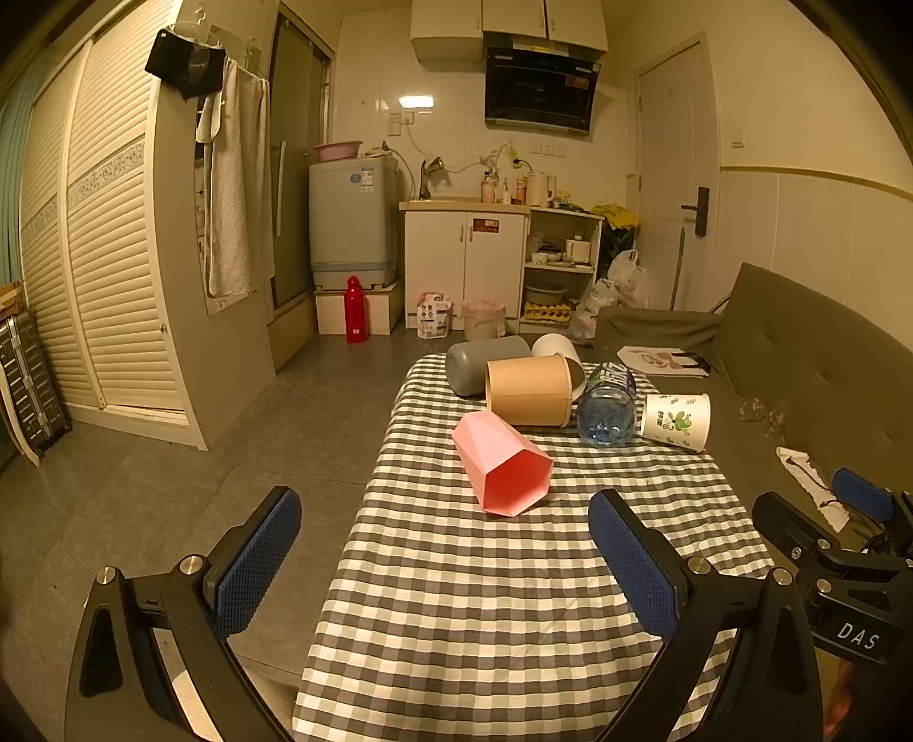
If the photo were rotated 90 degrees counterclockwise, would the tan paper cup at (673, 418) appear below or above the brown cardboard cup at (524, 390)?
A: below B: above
B
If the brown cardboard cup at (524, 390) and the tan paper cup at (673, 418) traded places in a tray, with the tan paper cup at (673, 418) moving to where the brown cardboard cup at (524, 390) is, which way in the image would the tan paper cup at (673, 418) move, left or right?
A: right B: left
B
